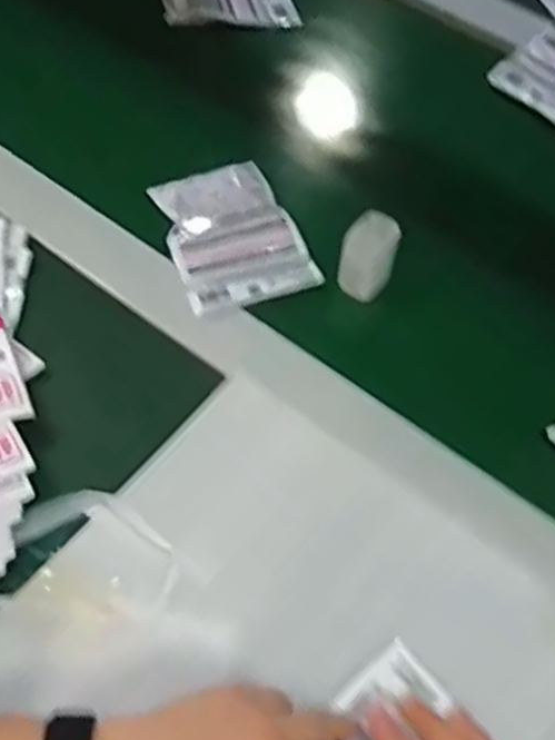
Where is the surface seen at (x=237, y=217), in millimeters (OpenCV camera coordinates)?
(-30, -112, 634)

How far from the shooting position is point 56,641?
0.45 metres

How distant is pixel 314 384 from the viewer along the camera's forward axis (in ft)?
1.74

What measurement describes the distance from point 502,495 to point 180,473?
0.629 ft

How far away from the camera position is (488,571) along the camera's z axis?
48.2cm

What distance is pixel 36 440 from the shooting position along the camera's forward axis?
1.705ft

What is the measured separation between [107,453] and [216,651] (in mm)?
156

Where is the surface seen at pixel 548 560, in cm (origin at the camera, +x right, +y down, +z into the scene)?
(15.6, 11.1, 48.9)

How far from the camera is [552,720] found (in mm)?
454

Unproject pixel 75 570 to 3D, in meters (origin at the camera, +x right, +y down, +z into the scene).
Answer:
(-0.116, 0.116, 0.478)

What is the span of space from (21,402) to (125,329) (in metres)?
0.09

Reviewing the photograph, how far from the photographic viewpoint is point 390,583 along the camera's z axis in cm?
48.0

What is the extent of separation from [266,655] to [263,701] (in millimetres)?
70

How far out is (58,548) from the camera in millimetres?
491

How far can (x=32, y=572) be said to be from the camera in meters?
0.48

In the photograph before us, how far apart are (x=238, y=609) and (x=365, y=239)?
0.28m

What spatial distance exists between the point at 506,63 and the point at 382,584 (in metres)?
0.51

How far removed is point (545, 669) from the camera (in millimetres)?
465
